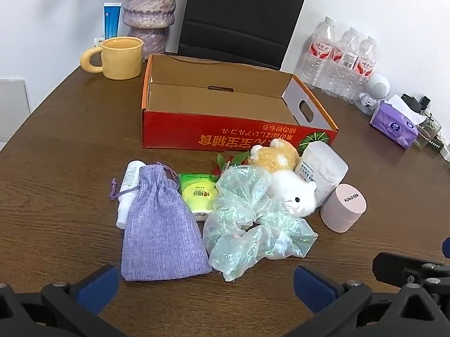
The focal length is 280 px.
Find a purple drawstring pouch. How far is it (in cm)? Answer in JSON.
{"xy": [163, 242], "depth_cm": 30.0}
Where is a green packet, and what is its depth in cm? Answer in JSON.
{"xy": [198, 190], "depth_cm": 35.3}
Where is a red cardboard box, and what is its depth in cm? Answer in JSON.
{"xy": [198, 104], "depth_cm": 52.8}
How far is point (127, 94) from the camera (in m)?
0.514
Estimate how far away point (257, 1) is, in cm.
48.7
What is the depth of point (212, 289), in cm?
29.3
